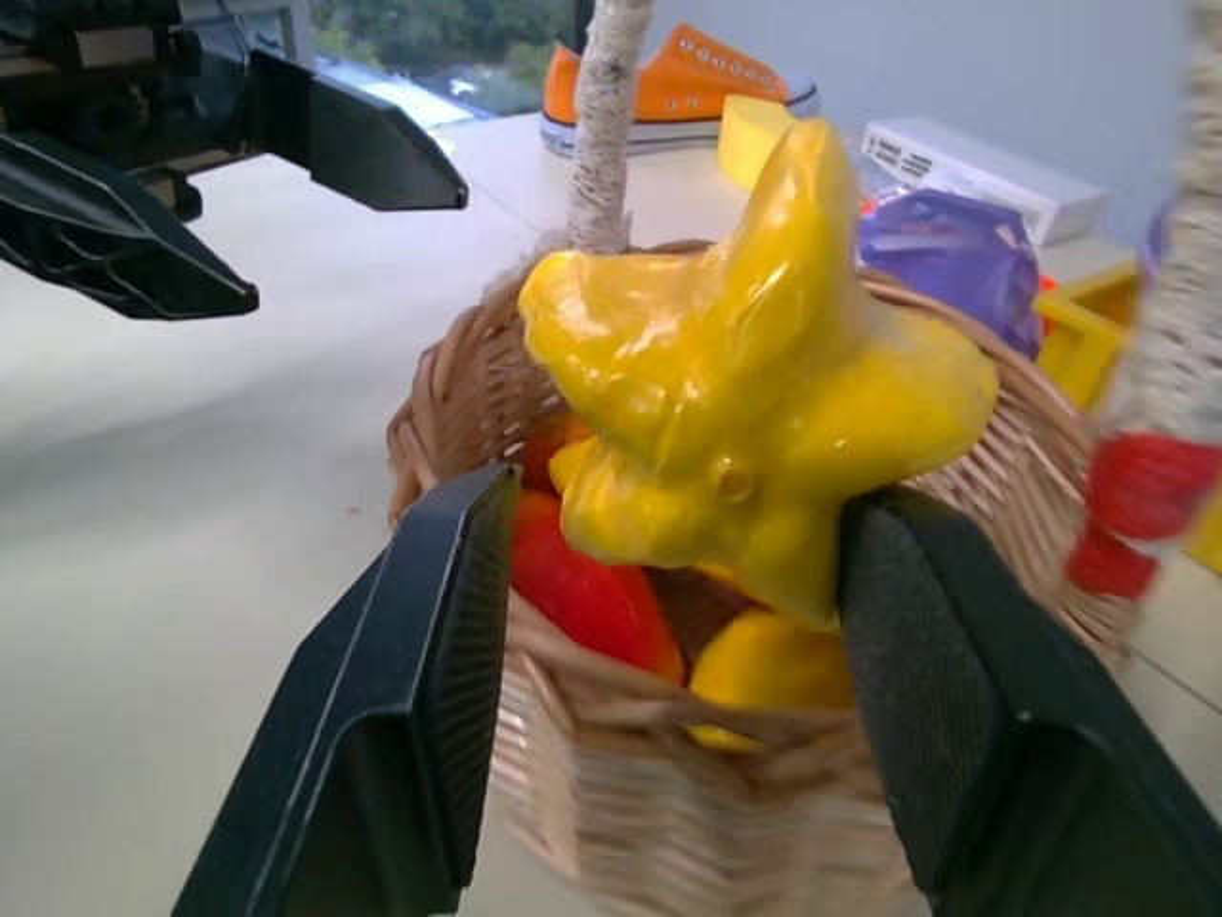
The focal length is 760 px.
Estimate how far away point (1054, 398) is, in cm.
21.8
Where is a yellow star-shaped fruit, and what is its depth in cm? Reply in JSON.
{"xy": [749, 392], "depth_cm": 8.6}
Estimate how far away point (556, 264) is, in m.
0.107
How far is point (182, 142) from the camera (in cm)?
18.2
